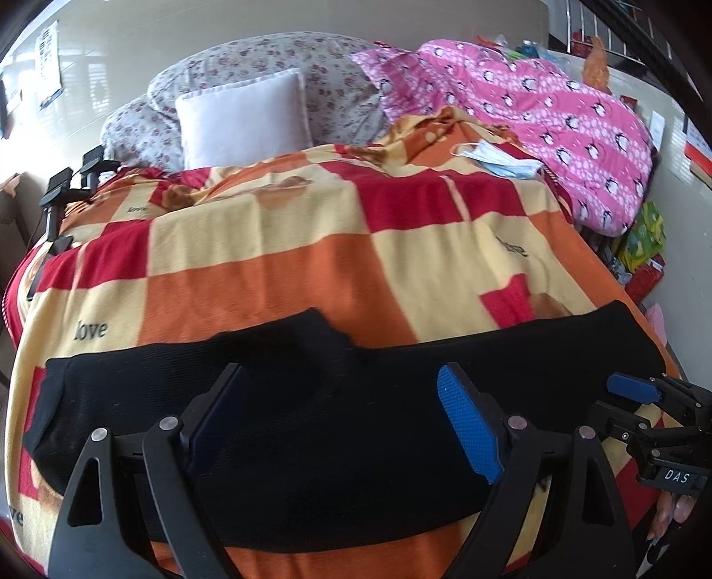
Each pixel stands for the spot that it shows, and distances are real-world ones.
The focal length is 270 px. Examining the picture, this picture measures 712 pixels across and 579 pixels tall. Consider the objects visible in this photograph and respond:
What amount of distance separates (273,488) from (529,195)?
0.462m

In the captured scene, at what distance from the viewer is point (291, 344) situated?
0.576 ft

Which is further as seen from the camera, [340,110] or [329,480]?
[340,110]

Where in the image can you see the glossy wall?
[133, 49]

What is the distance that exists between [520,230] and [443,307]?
7.62 inches

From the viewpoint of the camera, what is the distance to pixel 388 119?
0.786 metres

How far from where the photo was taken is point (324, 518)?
0.105 m

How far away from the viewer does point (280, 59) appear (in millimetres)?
640

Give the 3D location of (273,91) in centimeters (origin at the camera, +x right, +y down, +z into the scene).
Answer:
(-19.7, -57.0, 61.5)

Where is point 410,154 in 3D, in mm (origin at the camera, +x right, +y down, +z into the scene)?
(171, -341, 612)

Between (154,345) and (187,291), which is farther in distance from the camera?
(187,291)

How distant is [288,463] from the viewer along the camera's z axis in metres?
0.123

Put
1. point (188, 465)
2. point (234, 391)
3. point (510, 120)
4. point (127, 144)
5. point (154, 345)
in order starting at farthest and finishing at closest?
point (510, 120) > point (127, 144) > point (154, 345) > point (234, 391) > point (188, 465)

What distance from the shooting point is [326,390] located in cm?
15.4

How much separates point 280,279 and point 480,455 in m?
0.218

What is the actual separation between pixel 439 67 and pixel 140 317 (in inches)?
50.57

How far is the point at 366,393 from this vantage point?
153mm

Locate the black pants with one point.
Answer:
(312, 401)

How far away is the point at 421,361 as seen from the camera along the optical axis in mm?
168
